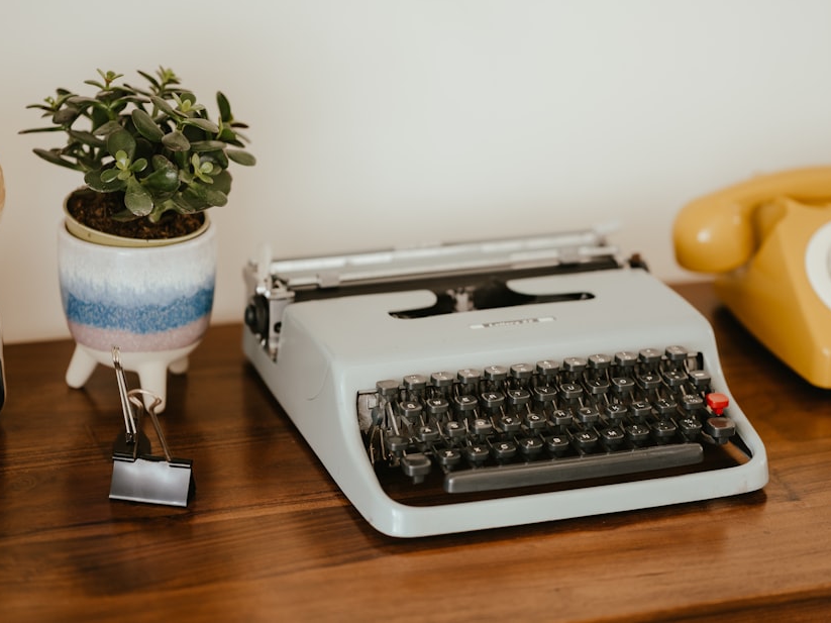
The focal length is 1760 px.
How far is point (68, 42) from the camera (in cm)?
135.4
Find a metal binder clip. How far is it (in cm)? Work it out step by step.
Position in the image: (138, 455)
Edge pixels: (112, 350), (165, 504)
Apparent size = √((165 − 112)² + (504 − 350)²) = 163 px
Physical size ≈ 10.6 cm
Depth = focal length × physical size ÷ apparent size = 1760 × 10.6 ÷ 163 = 114.5 cm
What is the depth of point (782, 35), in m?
1.548
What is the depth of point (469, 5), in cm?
144.2
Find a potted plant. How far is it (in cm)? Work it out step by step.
Position in the image: (139, 218)
Edge pixels: (145, 73), (161, 409)
Apparent size = √((161 − 145)² + (409 − 73)²) = 336 px
Physical size ≈ 23.5 cm
Depth = focal length × physical size ÷ apparent size = 1760 × 23.5 ÷ 336 = 123.1 cm
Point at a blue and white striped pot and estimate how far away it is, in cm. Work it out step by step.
Position in the image: (135, 304)
Edge pixels: (67, 318), (214, 284)
Apparent size = √((214 − 67)² + (318 − 284)²) = 151 px
Physical size ≈ 10.6 cm
Depth = focal length × physical size ÷ apparent size = 1760 × 10.6 ÷ 151 = 123.5 cm
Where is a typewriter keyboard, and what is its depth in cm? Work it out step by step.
Position in the image: (545, 419)
Edge pixels: (364, 434), (727, 404)
Apparent size = √((727 − 364)² + (434 − 404)²) = 364 px
Physical size ≈ 24.5 cm
Depth = focal length × physical size ÷ apparent size = 1760 × 24.5 ÷ 364 = 118.5 cm
